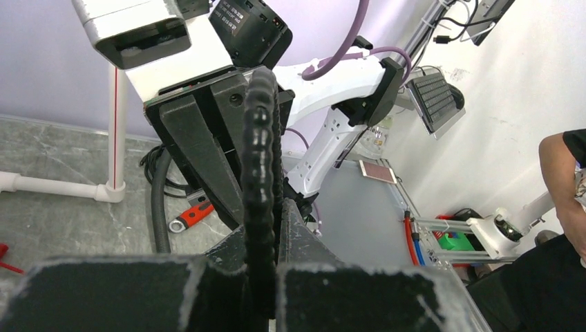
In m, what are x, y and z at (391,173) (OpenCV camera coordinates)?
(0.372, 0.020, 1.117)

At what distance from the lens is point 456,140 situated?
155.6 cm

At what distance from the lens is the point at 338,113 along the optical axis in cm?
50.7

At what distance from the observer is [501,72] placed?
1.235 m

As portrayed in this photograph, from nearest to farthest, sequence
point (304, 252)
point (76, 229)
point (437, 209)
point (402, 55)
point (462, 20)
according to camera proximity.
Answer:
point (304, 252) < point (402, 55) < point (76, 229) < point (462, 20) < point (437, 209)

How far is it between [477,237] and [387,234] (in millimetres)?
390

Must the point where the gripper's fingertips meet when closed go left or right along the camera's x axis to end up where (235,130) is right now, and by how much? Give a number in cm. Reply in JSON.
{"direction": "left", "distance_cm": 2.8}

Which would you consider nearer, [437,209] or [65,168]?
[65,168]

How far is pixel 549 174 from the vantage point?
0.835 metres

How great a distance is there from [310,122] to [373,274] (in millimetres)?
898

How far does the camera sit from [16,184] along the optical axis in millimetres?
534

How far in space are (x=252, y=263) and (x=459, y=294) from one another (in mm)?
47

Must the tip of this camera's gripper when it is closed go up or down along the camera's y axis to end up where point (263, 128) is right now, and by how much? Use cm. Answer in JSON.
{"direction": "up", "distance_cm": 2.7}

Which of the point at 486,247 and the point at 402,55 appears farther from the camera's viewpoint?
the point at 486,247

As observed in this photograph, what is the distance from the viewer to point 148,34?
143 millimetres

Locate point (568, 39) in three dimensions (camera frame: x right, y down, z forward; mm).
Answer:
(1085, -503, 1163)

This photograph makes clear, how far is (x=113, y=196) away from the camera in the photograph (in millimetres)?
582

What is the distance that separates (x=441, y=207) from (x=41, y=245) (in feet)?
7.007

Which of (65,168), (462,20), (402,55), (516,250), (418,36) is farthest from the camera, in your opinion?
(516,250)

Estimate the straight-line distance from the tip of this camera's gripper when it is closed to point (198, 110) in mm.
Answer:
70

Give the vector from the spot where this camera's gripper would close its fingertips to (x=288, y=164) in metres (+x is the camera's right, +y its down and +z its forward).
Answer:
(-0.005, -0.026, 0.771)

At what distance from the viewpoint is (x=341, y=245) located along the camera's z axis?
2.527 ft

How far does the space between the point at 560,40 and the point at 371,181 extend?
0.955 m

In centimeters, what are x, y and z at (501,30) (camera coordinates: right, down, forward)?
(76.5, -50.4, 107.9)

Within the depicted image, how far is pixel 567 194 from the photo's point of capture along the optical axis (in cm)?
78.4

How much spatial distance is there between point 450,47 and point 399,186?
540 millimetres

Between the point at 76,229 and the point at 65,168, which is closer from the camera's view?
the point at 76,229
